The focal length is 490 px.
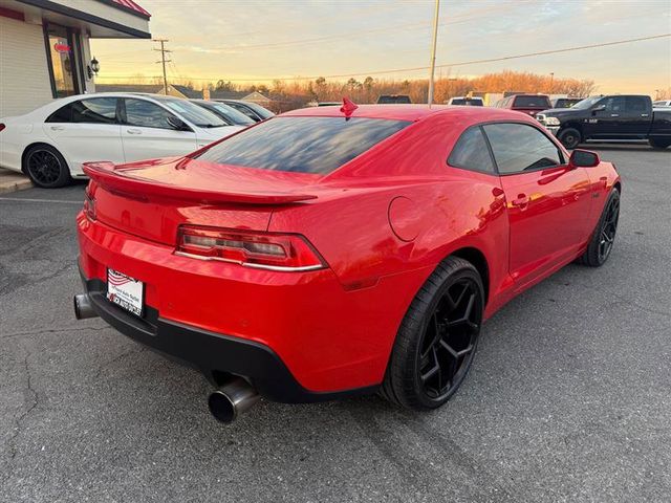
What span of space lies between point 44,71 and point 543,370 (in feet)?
42.1

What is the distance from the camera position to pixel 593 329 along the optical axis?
11.0 ft

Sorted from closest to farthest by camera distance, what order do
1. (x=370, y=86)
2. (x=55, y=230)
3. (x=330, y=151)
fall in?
(x=330, y=151) < (x=55, y=230) < (x=370, y=86)

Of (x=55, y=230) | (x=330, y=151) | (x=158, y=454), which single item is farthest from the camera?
(x=55, y=230)

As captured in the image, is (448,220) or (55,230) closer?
(448,220)

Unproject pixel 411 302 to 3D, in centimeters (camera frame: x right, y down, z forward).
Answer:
(33, 22, 215)

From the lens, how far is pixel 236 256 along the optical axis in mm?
1810

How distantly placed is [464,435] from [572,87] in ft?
291

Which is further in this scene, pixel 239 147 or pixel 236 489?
pixel 239 147

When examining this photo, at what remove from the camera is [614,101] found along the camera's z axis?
15.7 metres

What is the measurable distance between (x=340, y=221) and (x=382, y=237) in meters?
0.21

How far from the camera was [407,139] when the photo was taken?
2553 millimetres

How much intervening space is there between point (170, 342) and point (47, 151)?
7.09 metres

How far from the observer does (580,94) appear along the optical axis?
74.0 m

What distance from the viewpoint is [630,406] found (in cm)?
252

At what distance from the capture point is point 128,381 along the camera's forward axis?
2.63 meters

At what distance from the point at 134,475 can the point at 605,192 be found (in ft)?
13.8

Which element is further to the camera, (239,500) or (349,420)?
(349,420)

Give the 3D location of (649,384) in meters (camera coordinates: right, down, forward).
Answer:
(1.74, 0.73, 2.72)

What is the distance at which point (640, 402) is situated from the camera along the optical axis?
2545 millimetres

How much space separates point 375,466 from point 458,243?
3.54ft

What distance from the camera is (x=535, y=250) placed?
327cm

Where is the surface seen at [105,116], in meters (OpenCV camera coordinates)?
(-3.54, -2.07, 7.55)
